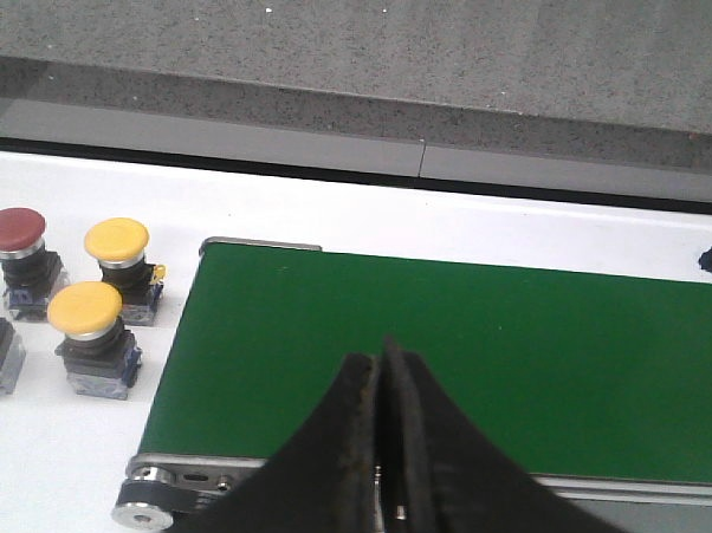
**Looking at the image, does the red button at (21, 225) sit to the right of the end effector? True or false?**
False.

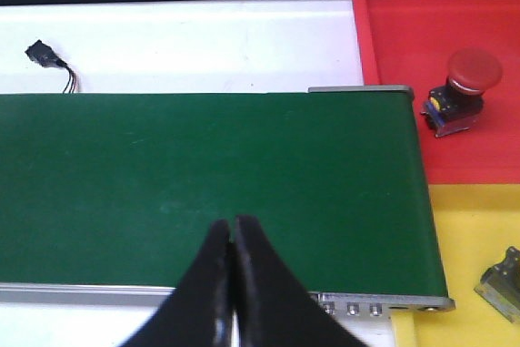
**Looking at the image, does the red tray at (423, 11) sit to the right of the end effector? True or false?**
True.

